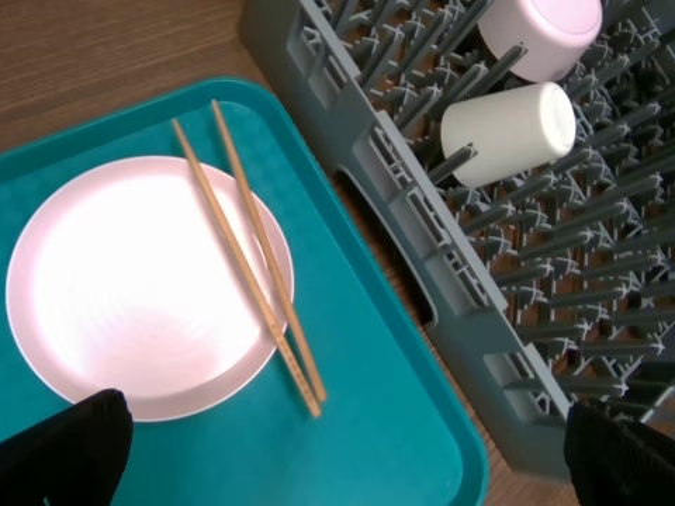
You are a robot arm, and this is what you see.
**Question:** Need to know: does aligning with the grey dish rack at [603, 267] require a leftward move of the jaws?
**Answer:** No.

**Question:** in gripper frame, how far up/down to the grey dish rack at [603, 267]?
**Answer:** Down 13 centimetres.

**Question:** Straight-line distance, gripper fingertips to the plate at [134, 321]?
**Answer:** 27 centimetres.

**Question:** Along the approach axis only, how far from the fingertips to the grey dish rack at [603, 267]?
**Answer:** 31 centimetres.

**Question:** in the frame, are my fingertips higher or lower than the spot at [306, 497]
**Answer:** Higher.

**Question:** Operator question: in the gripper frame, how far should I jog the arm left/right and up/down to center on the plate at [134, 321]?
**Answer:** Left 15 centimetres / down 11 centimetres.

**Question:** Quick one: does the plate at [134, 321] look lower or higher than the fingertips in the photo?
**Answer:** Higher.

